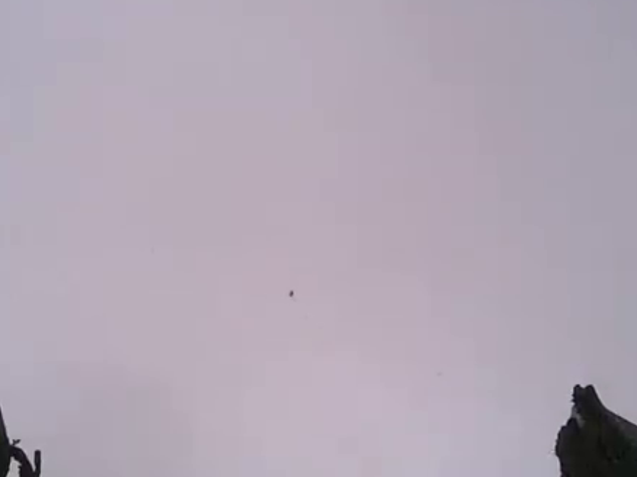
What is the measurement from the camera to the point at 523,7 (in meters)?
0.33

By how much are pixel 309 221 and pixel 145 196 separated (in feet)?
0.24

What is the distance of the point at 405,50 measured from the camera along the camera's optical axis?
1.014 ft

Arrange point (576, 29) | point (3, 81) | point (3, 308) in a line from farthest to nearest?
point (576, 29)
point (3, 81)
point (3, 308)

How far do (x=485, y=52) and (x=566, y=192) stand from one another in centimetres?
9.6

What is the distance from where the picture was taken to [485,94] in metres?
0.29

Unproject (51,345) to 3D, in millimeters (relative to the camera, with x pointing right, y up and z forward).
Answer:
(-101, -41, 207)

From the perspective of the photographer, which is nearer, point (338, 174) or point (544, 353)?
point (544, 353)

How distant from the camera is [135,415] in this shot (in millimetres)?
195

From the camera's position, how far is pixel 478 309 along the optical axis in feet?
0.74

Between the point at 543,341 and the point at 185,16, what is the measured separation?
9.92 inches

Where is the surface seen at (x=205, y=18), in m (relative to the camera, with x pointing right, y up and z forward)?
(-0.065, 0.126, 0.318)

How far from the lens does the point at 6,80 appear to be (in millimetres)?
285

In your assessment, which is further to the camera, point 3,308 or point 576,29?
point 576,29

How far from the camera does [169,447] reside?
0.19 meters

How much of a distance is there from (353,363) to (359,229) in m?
0.06

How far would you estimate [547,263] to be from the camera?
0.24m

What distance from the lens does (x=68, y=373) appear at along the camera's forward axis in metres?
0.20

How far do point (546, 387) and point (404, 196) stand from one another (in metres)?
0.10

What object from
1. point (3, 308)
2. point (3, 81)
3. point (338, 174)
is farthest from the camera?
point (3, 81)

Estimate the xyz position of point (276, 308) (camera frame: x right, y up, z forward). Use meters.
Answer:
(-0.017, -0.027, 0.221)

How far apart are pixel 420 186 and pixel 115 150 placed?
143mm
